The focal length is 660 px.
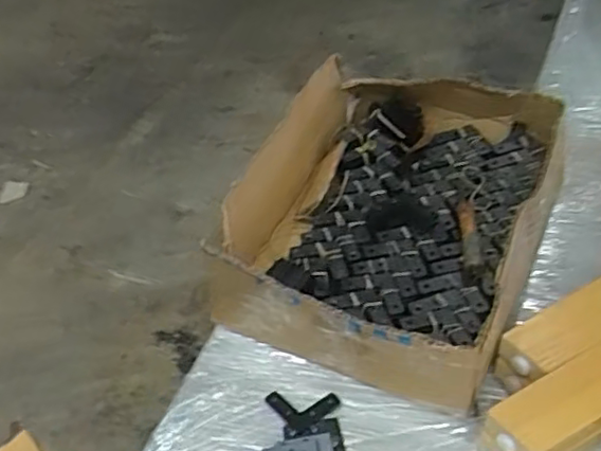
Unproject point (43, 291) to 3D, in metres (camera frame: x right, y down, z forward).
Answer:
(-0.656, 0.169, 1.707)

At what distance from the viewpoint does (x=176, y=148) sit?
2051 mm

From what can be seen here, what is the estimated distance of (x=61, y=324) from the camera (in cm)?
161.5

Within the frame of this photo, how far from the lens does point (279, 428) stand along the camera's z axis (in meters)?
0.562

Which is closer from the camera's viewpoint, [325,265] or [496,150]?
[325,265]

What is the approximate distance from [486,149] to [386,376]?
11.33 inches

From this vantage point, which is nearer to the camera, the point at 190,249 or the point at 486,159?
the point at 486,159

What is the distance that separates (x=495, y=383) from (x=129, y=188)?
1.554m

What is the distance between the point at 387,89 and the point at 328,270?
0.250 m

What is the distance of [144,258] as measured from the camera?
5.856 feet

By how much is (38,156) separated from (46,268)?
1.633 ft

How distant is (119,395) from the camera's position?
1469 mm

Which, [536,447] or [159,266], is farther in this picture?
[159,266]

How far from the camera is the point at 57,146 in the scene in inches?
83.45

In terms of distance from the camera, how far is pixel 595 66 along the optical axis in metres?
1.016

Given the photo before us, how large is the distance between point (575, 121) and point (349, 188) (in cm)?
39.1

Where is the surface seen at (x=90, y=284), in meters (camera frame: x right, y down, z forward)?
(-0.534, 0.149, 1.694)

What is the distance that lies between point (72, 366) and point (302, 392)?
110.3cm

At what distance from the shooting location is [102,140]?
2.098m

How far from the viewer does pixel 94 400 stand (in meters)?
1.469

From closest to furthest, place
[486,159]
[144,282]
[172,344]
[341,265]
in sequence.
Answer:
[341,265] < [486,159] < [172,344] < [144,282]

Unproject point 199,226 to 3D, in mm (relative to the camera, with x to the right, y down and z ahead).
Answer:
(-282, 1, 1850)

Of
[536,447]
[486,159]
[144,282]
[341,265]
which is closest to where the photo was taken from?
[536,447]
